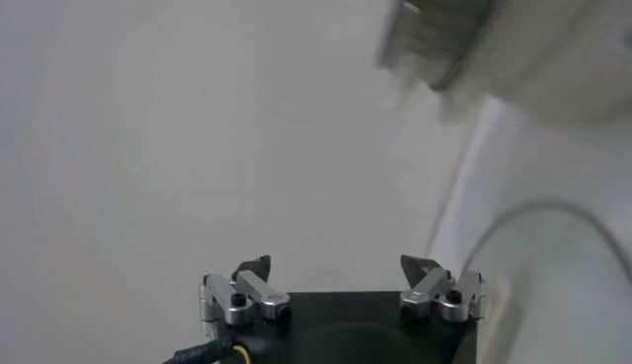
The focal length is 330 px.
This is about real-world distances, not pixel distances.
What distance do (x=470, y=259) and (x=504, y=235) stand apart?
0.248 ft

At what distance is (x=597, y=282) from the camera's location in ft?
0.830

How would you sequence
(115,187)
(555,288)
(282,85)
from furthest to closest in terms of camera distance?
(115,187), (282,85), (555,288)

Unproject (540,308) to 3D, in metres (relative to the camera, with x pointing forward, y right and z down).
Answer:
(0.298, 0.206, 0.114)

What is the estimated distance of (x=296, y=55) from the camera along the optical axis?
63.5 cm

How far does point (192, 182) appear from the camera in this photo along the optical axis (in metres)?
0.671

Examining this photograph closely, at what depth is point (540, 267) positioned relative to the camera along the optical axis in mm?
316

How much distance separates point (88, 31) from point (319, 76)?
502 millimetres

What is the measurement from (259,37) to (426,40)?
463 millimetres

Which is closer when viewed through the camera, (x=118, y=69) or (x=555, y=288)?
(x=555, y=288)

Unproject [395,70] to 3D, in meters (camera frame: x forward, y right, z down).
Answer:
(0.305, 0.072, -0.108)

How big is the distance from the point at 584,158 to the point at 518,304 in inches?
6.09

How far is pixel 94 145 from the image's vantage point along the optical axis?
691 mm

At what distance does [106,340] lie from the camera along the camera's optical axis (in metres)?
0.709

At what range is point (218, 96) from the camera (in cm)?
65.4

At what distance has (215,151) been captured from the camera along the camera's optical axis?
0.662 m

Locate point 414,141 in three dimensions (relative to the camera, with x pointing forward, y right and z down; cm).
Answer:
(63.1, 18.5, -8.4)

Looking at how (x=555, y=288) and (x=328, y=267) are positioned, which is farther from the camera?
(x=328, y=267)

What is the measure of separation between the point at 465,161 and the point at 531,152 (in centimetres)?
20.0

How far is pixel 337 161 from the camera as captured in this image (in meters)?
0.644

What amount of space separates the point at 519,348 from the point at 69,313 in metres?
0.861

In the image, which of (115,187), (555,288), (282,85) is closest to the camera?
(555,288)
